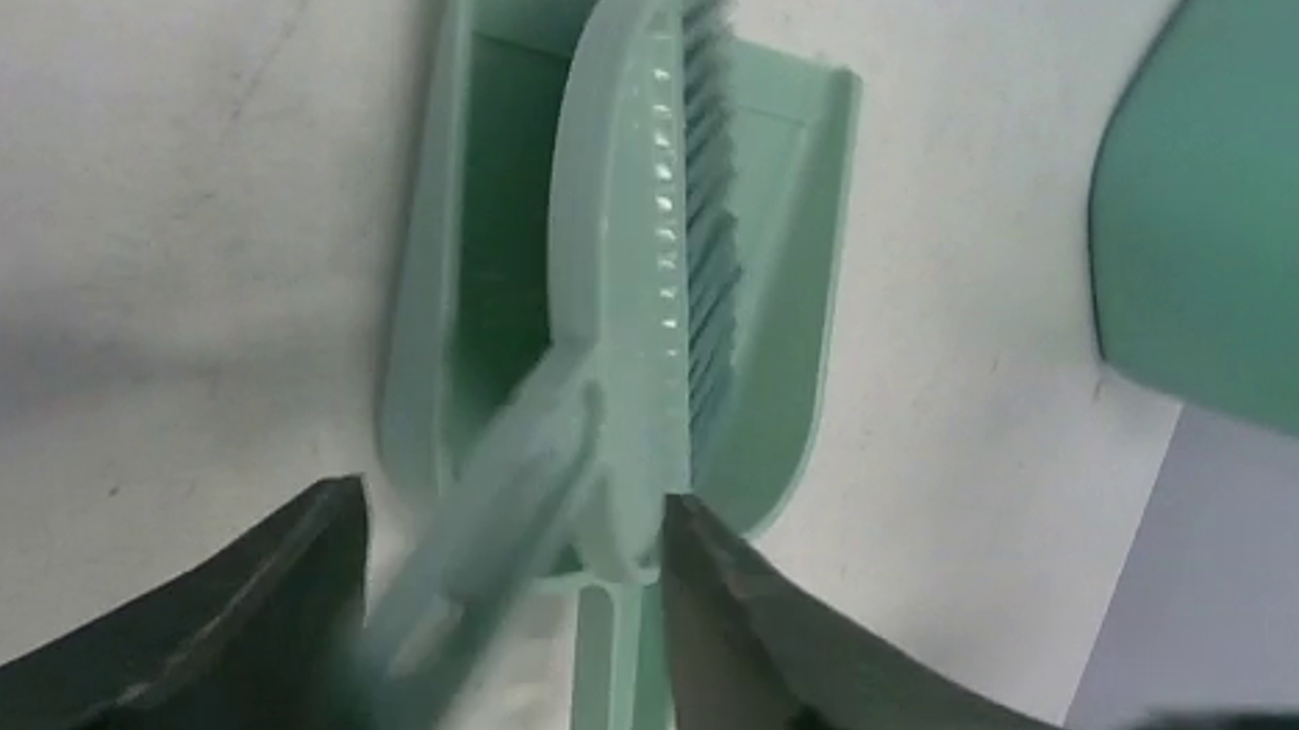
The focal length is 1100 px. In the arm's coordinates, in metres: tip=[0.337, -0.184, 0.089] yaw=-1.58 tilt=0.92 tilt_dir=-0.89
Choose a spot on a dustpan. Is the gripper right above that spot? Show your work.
Dustpan: pixel (467, 265)
Going straight down, the gripper lands at: (233, 375)
Gap right in the image ≈ 0.051 m
Gap up in the image ≈ 0.012 m
Image right, in the arm's axes = (cos(yaw), sin(yaw)) = (cos(-1.58), sin(-1.58)) = (-0.009, -1.000)
Image up, in the arm's axes = (-sin(yaw), cos(yaw)) = (1.000, -0.009)
Move = gap right * image right + gap up * image up = 0.051 * (-0.009, -1.000) + 0.012 * (1.000, -0.009) = (0.012, -0.051) m
Target = tip + move = (0.337, -0.184) + (0.012, -0.051) = (0.349, -0.235) m
Length of the move = sqrt(0.012^2 + (-0.051)^2) = 0.052 m
Lined up (within 0.02 m)? 0.052 >= 0.02, so no
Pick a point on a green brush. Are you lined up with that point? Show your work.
Green brush: pixel (639, 179)
Going straight down, the gripper lands at: (233, 375)
Gap right in the image ≈ 0.058 m
Gap up in the image ≈ 0.035 m
Image right, in the arm's axes = (cos(yaw), sin(yaw)) = (cos(-1.58), sin(-1.58)) = (-0.009, -1.000)
Image up, in the arm's axes = (-sin(yaw), cos(yaw)) = (1.000, -0.009)
Move = gap right * image right + gap up * image up = 0.058 * (-0.009, -1.000) + 0.035 * (1.000, -0.009) = (0.034, -0.058) m
Target = tip + move = (0.337, -0.184) + (0.034, -0.058) = (0.371, -0.242) m
Length of the move = sqrt(0.034^2 + (-0.058)^2) = 0.067 m
Lined up (within 0.02 m)? 0.067 >= 0.02, so no
